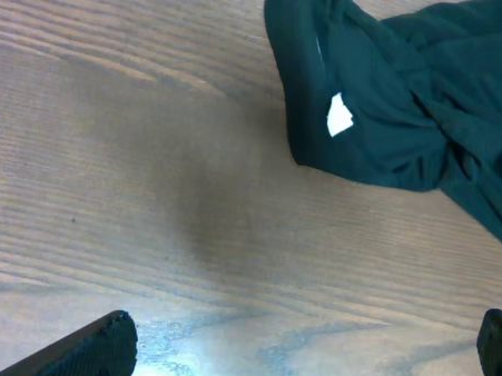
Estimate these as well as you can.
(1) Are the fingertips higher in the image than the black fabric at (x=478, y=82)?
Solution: No
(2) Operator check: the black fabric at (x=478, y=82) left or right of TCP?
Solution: Right
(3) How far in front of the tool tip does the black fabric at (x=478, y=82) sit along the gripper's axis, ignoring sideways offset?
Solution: Approx. 32.2 centimetres
